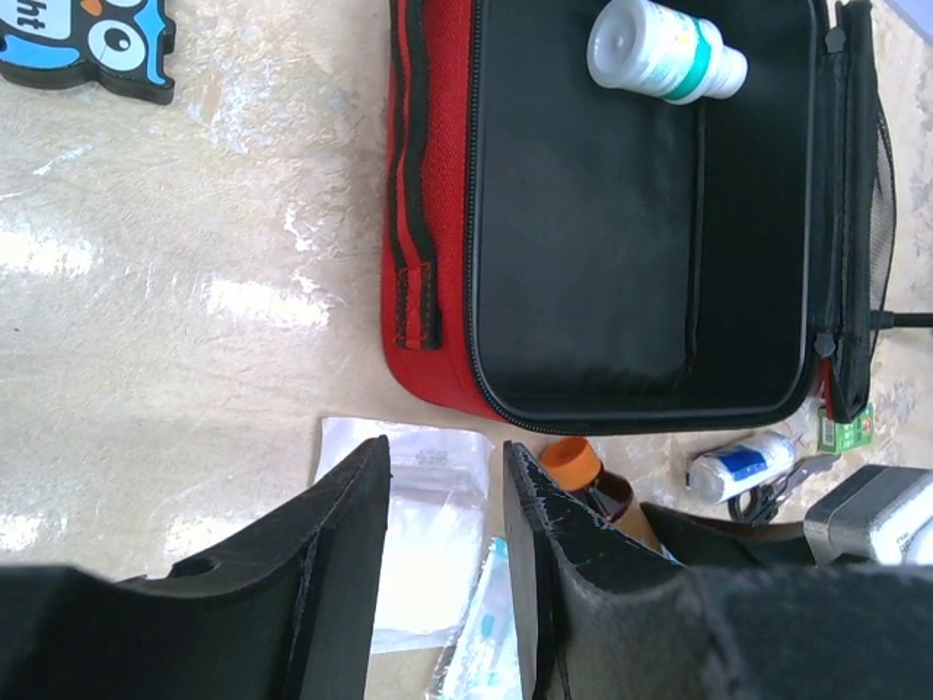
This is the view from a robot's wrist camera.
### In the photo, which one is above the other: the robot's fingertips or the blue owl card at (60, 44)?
The blue owl card at (60, 44)

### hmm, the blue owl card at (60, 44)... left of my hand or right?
Left

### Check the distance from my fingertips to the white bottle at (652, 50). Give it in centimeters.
25.6cm

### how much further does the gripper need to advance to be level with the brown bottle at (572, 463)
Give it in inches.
2.9in

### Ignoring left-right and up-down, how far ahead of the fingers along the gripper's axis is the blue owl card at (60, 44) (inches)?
5.2in

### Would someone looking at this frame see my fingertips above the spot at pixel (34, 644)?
Yes

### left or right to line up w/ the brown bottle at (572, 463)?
Right

